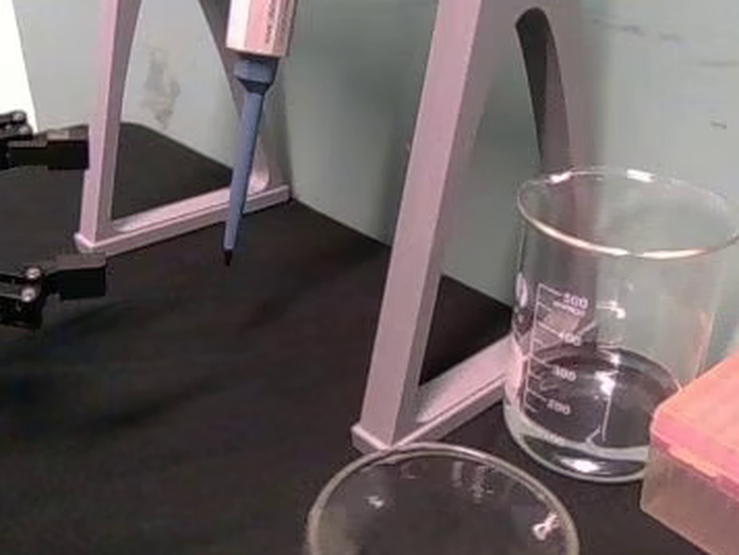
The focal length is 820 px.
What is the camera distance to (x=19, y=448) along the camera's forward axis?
0.381 m

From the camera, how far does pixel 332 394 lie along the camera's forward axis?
1.382ft

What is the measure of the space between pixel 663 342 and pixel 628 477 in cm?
6.9

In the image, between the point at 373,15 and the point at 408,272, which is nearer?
the point at 408,272

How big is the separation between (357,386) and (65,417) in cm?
14.5

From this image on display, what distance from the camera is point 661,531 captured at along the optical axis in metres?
0.338

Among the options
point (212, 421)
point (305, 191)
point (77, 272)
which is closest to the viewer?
point (77, 272)

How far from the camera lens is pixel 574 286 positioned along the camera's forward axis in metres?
0.323

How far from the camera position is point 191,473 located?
1.206ft

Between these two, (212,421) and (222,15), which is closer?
(212,421)

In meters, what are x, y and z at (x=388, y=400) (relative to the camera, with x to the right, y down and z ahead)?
(0.009, 0.055, 0.364)

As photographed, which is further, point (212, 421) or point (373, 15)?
point (373, 15)

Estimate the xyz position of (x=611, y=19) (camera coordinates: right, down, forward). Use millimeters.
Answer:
(118, -125, 392)

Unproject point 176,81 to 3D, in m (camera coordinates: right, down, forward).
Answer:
(-0.175, -0.178, 0.748)

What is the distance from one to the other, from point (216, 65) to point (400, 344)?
417 mm

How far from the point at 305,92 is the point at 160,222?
14.1 cm

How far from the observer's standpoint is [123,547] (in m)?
0.328

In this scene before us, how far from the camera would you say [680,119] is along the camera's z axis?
381mm

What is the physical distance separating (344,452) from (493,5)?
20.8 centimetres

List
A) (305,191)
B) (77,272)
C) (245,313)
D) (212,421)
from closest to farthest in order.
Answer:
1. (77,272)
2. (212,421)
3. (245,313)
4. (305,191)

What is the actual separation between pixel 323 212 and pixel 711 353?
1.035 ft

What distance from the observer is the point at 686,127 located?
14.97 inches

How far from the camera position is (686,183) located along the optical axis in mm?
365
